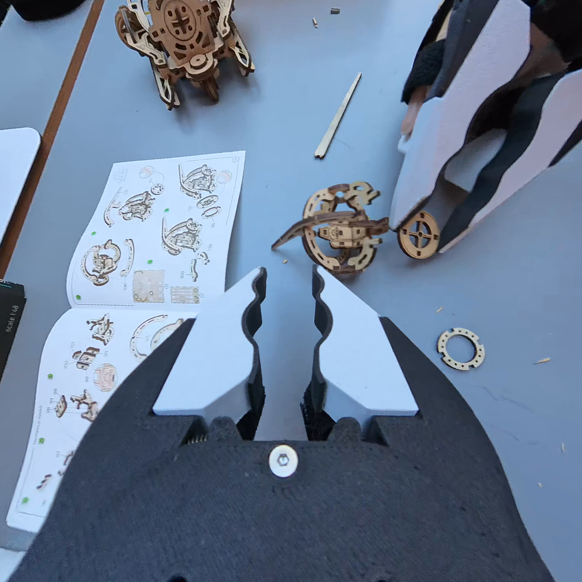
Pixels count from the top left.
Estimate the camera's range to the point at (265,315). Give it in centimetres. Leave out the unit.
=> 18.2
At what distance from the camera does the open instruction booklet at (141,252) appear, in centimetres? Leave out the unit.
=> 20.1
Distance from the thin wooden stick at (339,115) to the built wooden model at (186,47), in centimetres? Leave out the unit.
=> 14.7
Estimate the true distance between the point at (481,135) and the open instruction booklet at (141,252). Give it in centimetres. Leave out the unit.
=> 25.9
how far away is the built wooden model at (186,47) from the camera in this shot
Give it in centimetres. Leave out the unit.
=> 21.5
